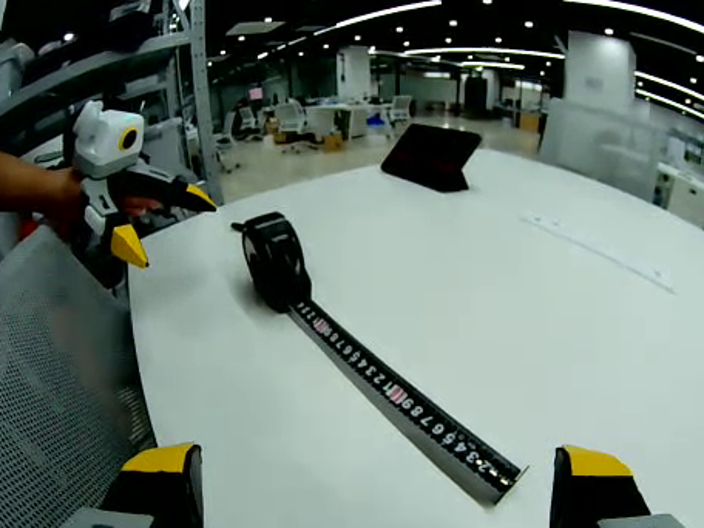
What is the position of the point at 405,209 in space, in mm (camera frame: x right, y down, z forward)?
(88, -92, 535)

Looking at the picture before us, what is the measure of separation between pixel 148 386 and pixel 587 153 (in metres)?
1.302

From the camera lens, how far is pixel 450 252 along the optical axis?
40.4 centimetres

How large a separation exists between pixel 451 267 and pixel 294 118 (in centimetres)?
477.3

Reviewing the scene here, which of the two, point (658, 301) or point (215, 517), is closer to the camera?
point (215, 517)

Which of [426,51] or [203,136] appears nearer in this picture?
[203,136]

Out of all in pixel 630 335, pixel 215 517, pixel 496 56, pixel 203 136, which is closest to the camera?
pixel 215 517

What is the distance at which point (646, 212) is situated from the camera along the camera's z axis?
0.573 meters

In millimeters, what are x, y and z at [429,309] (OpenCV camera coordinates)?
(75, 44, 309)

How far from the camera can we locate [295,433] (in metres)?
0.201

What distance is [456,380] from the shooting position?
232mm

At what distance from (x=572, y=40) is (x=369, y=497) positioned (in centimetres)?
570.6

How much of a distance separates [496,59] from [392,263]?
20.664 ft

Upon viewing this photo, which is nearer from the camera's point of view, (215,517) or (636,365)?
(215,517)

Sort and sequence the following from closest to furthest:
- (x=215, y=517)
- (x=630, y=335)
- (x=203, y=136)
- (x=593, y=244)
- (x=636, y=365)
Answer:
(x=215, y=517)
(x=636, y=365)
(x=630, y=335)
(x=593, y=244)
(x=203, y=136)

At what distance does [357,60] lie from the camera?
5.214m

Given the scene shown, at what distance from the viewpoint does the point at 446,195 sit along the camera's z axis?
58.8 cm

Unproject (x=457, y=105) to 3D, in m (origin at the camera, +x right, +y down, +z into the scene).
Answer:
(1.764, -2.777, 4.985)

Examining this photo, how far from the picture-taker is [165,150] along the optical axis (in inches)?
40.14

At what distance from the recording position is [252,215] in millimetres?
556

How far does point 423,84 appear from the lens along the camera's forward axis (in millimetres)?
5223

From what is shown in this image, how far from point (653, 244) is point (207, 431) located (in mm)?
731

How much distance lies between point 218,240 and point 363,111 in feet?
14.567
